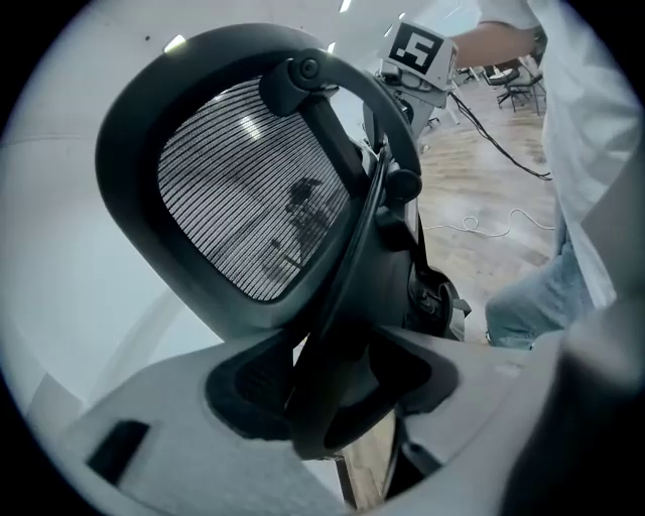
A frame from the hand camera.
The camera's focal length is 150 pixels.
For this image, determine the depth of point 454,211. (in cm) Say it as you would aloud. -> one hundred nineteen centimetres
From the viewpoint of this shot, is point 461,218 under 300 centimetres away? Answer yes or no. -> yes
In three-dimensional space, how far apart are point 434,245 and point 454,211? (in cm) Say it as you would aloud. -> forty-four centimetres
